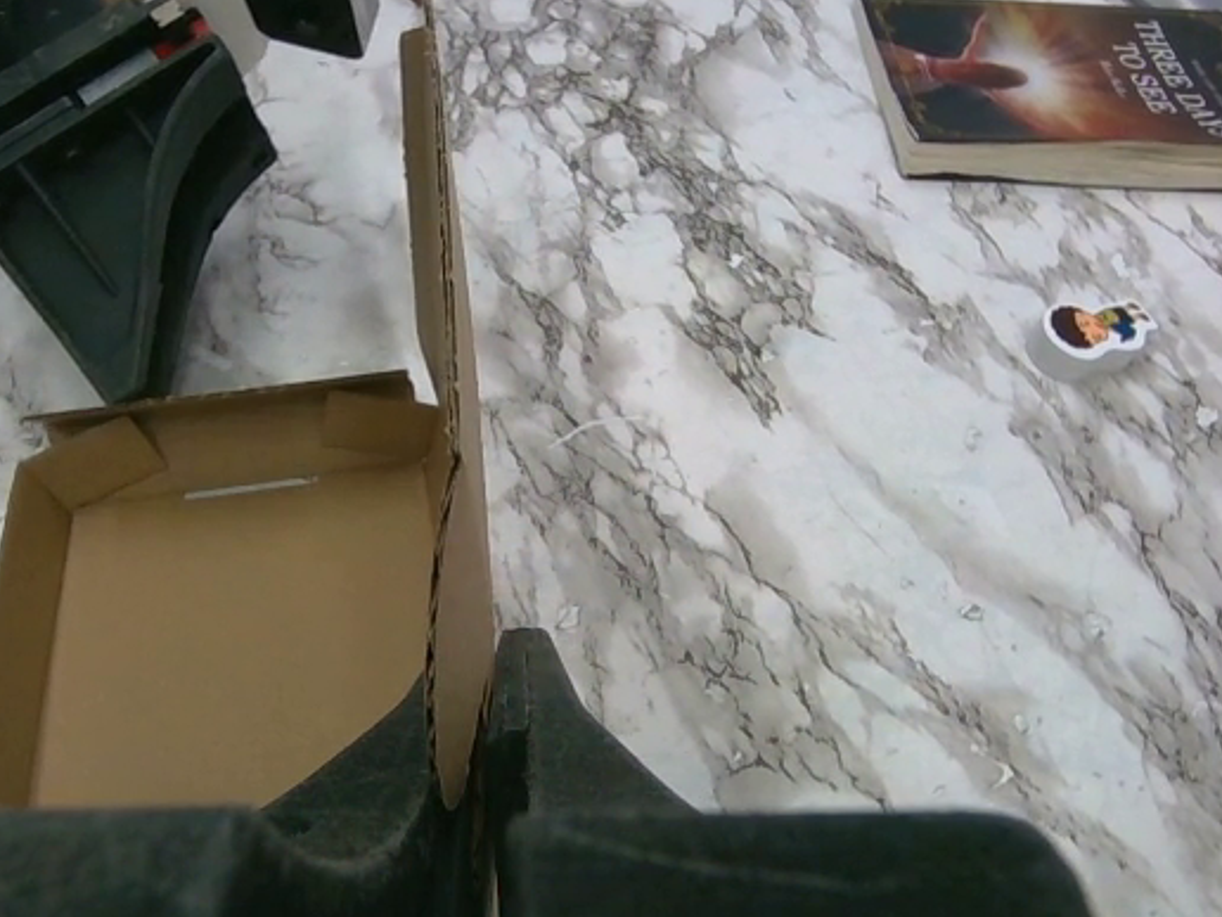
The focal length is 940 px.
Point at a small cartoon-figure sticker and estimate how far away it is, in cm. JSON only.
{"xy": [1081, 340], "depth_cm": 38.0}
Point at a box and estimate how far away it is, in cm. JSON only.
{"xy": [233, 576], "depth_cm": 31.6}
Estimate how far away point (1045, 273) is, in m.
0.421
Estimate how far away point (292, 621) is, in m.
0.306
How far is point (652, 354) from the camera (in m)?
0.388
